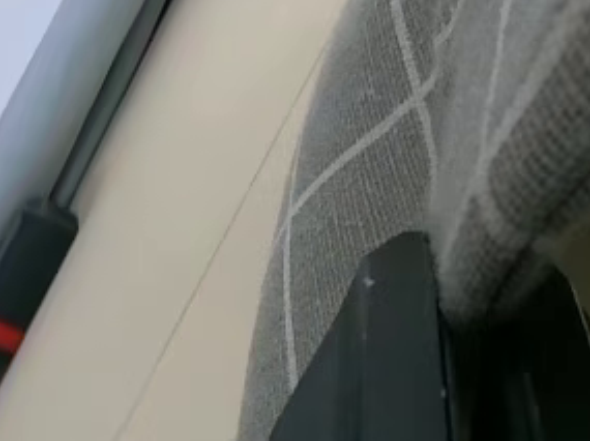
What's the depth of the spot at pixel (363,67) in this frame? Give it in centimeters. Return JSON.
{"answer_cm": 12.3}
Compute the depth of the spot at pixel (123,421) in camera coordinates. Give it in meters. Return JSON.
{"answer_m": 0.268}
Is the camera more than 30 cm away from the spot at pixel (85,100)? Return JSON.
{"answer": true}
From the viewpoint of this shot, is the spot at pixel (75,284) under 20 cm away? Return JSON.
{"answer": false}
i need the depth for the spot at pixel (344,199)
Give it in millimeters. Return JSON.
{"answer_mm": 117}
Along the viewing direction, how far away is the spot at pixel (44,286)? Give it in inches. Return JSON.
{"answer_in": 17.5}
